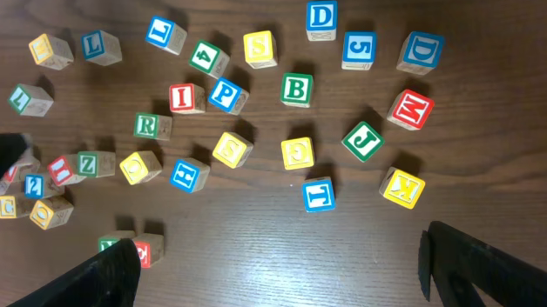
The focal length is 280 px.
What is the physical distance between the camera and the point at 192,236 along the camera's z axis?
352 mm

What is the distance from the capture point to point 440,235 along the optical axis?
0.085 meters

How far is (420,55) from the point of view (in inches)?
10.39

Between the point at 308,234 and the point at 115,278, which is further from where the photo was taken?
the point at 308,234

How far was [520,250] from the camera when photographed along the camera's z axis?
0.279m

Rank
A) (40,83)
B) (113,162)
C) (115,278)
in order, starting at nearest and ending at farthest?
(115,278) < (113,162) < (40,83)

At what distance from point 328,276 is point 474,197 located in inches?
6.84

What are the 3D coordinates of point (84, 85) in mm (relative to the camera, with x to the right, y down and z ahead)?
(-254, -92, 376)

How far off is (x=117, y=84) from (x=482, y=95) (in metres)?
0.424

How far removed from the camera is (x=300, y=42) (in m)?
0.316

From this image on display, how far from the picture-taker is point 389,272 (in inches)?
12.03

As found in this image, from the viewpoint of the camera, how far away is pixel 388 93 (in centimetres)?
29.9

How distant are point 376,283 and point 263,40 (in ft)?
0.950

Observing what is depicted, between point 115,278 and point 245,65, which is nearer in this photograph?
point 115,278

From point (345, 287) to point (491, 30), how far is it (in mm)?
307

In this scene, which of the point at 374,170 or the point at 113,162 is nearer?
the point at 374,170

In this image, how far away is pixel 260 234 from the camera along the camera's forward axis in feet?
1.095

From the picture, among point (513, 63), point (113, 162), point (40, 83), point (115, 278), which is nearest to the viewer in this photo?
point (115, 278)

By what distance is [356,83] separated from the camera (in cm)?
30.5

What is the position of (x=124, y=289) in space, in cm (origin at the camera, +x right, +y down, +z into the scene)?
(-4.6, 4.2, 8.7)

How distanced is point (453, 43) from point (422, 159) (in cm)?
12.3

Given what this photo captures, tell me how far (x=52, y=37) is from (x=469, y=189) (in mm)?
523

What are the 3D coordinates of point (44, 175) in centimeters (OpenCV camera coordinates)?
(-29.6, 2.8, 36.2)
